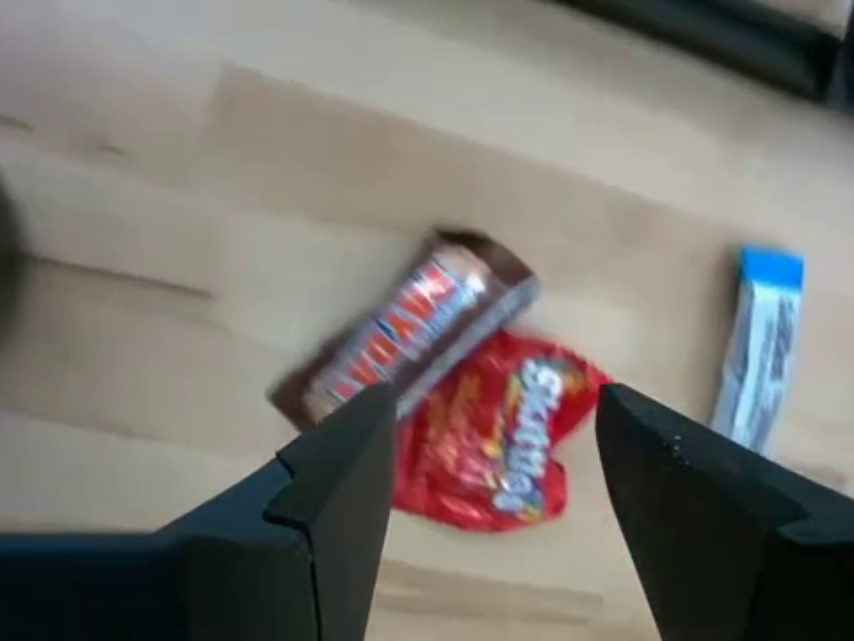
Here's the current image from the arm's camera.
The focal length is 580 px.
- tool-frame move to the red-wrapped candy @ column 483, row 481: left: 0 centimeters, down: 8 centimeters and forward: 8 centimeters
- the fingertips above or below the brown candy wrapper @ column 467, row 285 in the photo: below
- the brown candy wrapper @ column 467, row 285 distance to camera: 19 centimeters
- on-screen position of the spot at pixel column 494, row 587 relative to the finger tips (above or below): below
